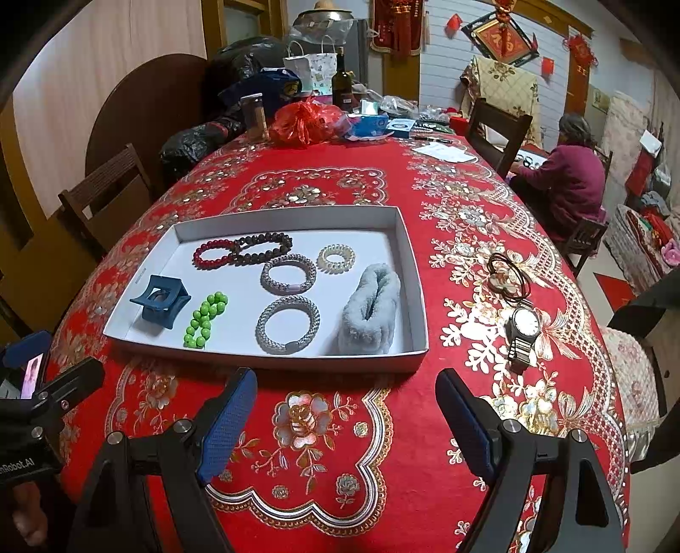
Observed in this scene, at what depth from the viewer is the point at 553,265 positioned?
0.28 m

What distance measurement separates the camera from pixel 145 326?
0.823ft

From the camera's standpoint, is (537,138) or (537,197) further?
(537,138)

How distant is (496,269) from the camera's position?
11.02 inches

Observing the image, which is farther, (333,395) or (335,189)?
(335,189)

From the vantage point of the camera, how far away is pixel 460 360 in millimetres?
210

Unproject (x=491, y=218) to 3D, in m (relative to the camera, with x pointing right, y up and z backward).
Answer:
(0.245, 0.135, -0.360)

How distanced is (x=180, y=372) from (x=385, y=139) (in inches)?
29.85

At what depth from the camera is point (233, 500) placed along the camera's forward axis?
142 millimetres

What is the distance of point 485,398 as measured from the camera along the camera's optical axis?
0.18 metres

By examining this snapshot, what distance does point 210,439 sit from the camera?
68 millimetres

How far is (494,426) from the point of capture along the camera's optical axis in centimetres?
6.9

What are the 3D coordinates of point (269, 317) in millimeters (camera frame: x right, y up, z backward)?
(-69, -15, -246)

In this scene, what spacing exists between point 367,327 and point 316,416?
80 mm

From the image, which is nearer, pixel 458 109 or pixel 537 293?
pixel 537 293

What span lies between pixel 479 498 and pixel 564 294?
10.68 inches

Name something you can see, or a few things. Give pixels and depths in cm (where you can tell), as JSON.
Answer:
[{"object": "white tray", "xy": [419, 294], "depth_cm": 21.7}, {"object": "grey scrunchie", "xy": [374, 309], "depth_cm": 19.3}, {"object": "green bead bracelet", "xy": [206, 315]}, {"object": "bottle", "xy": [342, 83], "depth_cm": 71.8}, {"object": "jar", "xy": [254, 115], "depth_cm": 67.2}, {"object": "wristwatch", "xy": [524, 330], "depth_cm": 21.0}]

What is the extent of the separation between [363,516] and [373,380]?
11.0 cm
